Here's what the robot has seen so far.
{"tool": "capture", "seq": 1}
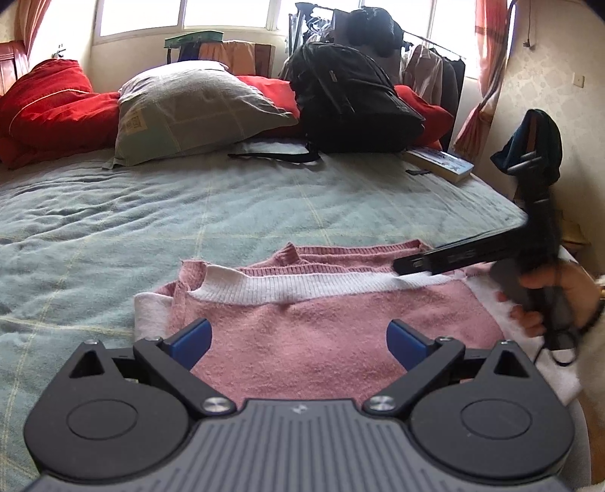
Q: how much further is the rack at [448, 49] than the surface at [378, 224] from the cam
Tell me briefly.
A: 117.0 cm more distance.
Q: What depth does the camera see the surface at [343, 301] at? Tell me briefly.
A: 24.2 cm.
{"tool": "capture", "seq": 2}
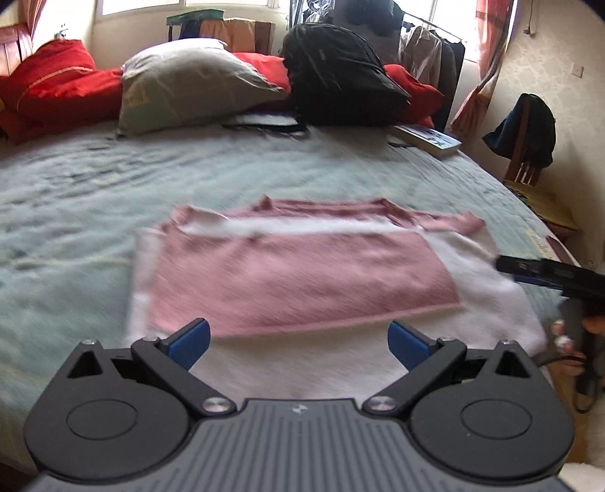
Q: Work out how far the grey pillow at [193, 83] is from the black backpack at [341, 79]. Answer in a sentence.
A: The distance is about 37.8 cm.
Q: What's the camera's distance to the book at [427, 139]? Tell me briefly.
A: Around 78.4 cm.
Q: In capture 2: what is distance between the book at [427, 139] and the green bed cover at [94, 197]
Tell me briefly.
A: About 89.4 cm.
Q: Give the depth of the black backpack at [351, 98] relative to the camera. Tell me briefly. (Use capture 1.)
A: Depth: 60.0 cm.
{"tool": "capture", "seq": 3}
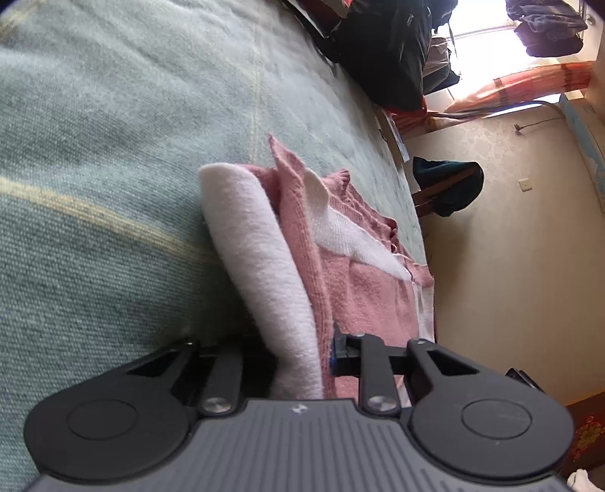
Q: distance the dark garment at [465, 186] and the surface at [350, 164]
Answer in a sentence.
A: It comes to 134.6 cm.
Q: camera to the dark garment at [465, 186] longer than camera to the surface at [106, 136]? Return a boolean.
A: true
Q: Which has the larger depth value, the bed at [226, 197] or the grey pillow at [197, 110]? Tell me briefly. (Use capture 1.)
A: The grey pillow.
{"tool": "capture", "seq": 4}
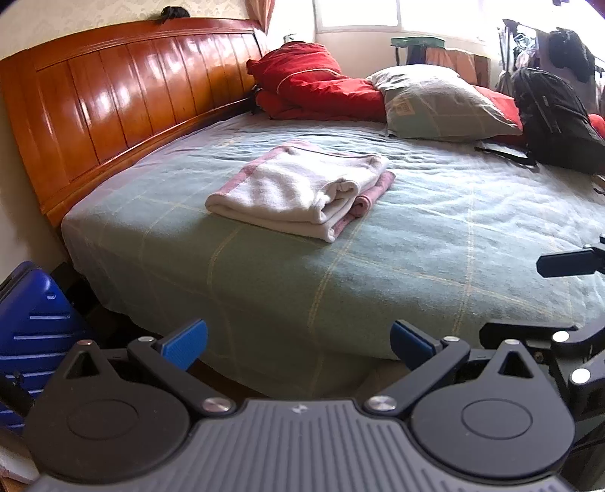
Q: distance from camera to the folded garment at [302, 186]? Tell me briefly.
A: 39.8 cm from the camera.
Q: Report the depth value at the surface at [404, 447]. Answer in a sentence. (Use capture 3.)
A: That's 4.6 cm.
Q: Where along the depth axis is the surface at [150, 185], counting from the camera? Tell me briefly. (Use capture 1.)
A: Roughly 43.9 cm from the viewpoint.
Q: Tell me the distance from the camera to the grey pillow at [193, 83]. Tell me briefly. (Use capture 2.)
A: Maybe 58.8 cm.
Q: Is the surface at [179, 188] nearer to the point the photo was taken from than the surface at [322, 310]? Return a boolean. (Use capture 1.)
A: false
